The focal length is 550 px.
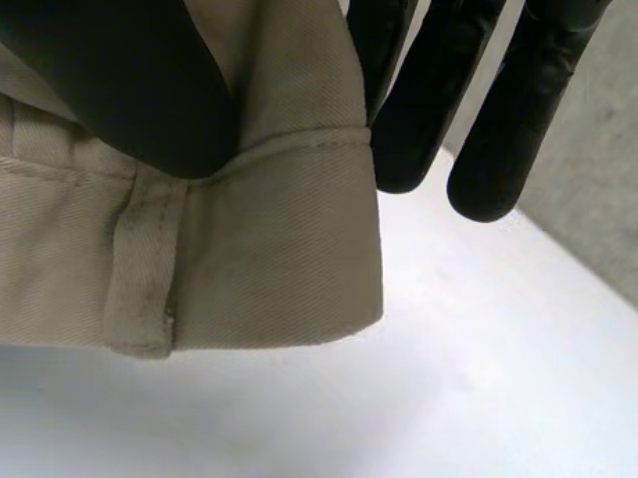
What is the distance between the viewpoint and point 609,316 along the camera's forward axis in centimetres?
59.5

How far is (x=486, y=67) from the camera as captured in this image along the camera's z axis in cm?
68.2

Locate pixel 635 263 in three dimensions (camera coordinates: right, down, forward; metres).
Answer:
(0.361, 0.028, 0.623)

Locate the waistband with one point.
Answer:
[265, 168]

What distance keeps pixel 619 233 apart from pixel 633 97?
153 mm

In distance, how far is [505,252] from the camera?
0.604 metres

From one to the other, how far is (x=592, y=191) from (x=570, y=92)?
0.120 metres

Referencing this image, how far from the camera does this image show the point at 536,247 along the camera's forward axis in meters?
0.636

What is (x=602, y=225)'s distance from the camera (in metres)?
0.637

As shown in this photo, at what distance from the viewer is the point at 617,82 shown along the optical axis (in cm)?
59.5

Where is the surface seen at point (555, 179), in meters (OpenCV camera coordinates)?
(0.287, -0.073, 0.660)

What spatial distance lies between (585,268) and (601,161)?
5.03 inches

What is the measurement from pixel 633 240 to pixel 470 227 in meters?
0.188

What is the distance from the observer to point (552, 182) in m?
0.662

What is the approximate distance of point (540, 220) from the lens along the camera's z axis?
682 mm
